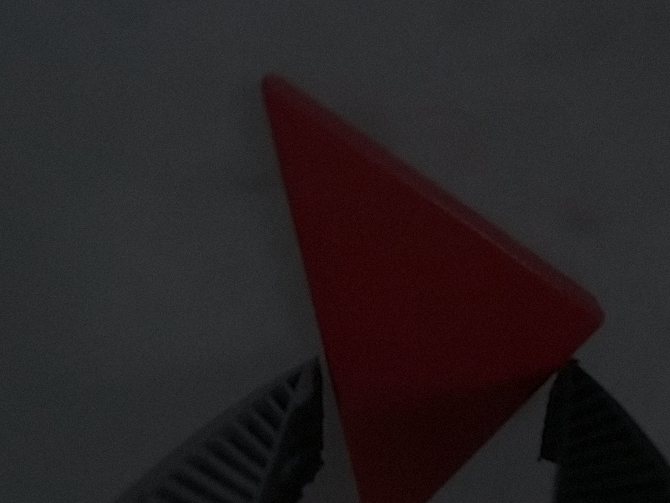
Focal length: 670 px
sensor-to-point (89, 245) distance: 129 mm
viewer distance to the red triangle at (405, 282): 118 mm
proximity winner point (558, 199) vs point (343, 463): point (558, 199)
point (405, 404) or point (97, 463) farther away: point (97, 463)
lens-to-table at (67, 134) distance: 122 mm
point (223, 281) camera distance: 130 mm
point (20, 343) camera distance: 138 mm
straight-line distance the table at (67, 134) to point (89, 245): 21 mm
